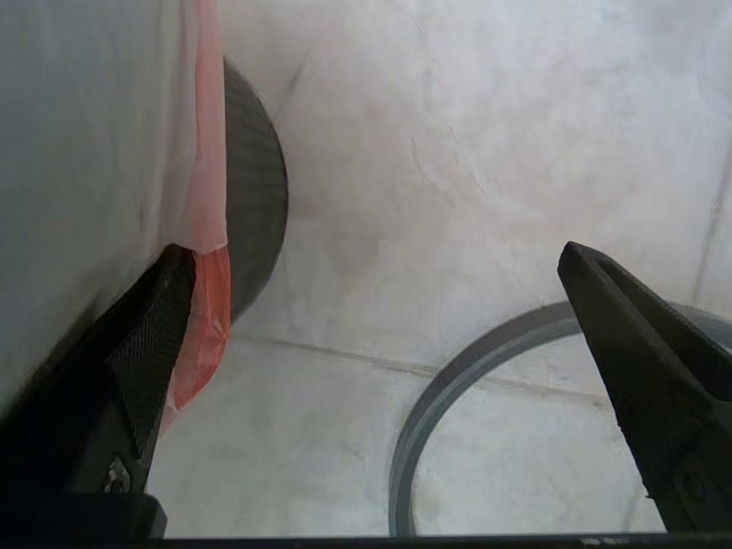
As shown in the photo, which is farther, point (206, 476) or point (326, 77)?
point (206, 476)

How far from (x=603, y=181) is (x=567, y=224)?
0.088ft

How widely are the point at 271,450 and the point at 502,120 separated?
0.784 feet

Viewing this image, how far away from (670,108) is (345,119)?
0.16 m

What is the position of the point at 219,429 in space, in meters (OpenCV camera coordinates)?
(-0.095, 0.100, 0.313)

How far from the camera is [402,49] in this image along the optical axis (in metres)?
0.25

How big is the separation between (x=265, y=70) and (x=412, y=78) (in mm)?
78

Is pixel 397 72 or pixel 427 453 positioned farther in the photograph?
pixel 427 453

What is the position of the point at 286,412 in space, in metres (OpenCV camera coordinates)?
(-0.051, 0.086, 0.306)

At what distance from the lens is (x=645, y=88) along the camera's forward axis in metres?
0.24

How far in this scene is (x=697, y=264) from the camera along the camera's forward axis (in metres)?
0.26

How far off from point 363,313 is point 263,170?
98 millimetres

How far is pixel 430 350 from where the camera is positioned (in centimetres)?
28.6

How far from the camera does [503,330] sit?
10.98 inches

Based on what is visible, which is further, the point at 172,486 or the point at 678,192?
the point at 172,486

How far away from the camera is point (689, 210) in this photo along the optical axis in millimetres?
256

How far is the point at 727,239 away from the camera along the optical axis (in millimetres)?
258

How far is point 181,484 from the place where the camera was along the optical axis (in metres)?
0.32

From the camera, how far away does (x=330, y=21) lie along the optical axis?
251mm

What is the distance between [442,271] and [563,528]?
18.5 cm

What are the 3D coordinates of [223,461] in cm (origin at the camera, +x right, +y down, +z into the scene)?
(-9.5, 12.3, 31.7)
